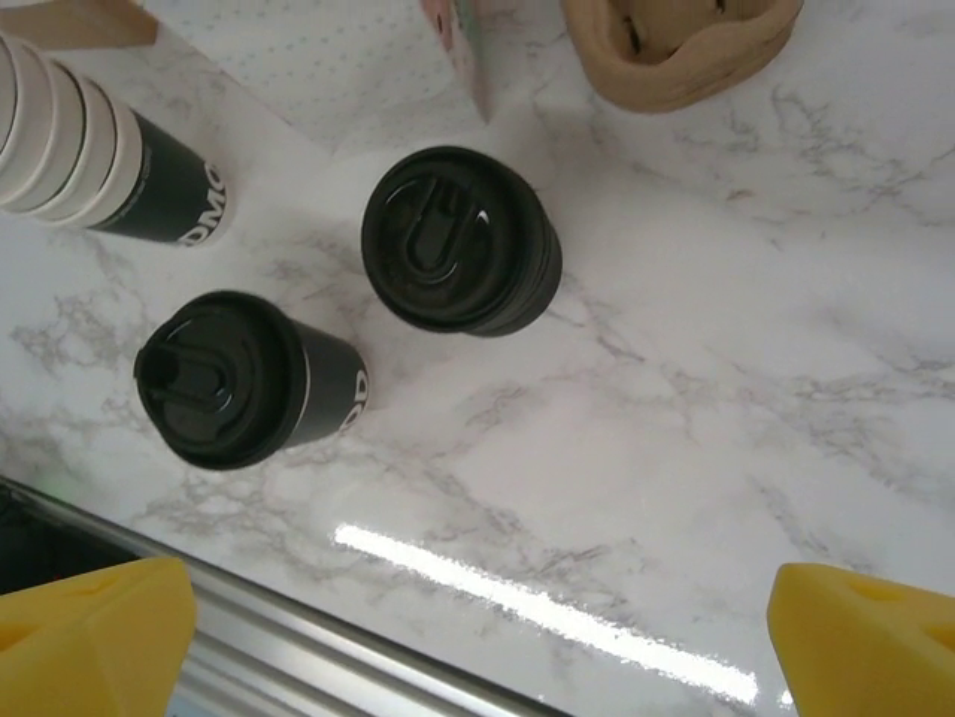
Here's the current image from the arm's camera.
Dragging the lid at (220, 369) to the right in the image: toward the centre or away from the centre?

Toward the centre

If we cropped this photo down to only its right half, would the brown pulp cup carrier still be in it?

Yes

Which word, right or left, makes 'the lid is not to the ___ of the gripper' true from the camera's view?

Right

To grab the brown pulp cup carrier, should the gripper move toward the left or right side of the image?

Right

